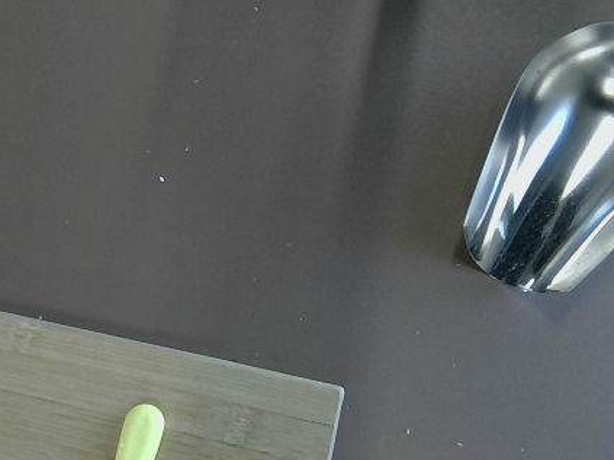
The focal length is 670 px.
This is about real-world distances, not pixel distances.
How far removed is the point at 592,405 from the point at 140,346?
255mm

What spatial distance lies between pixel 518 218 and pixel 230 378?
182 mm

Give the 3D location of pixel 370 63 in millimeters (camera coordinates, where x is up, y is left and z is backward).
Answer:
(100, -38, -404)

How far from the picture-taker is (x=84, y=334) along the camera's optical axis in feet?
1.264

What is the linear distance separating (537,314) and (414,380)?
7.9 cm

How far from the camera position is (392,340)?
381mm

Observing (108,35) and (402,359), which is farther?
(108,35)

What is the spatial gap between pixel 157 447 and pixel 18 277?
136 millimetres

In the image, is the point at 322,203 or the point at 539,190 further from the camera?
the point at 322,203

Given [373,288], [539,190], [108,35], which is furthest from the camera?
[108,35]

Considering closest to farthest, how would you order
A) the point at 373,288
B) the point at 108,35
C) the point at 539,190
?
the point at 539,190
the point at 373,288
the point at 108,35

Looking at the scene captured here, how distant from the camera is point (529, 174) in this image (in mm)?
362

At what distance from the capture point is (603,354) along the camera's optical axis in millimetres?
369

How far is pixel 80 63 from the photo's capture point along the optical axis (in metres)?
0.423

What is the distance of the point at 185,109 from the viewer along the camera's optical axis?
41.2 cm

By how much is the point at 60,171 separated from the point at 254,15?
0.503 feet

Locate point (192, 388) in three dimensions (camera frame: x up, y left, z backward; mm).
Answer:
(-89, 64, -374)

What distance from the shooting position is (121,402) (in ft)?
1.236

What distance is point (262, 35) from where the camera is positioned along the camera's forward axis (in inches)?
16.27

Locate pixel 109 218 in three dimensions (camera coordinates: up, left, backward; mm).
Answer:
(7, 119, -408)

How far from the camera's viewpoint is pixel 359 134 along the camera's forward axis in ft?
1.309

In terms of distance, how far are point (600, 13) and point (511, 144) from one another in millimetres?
108
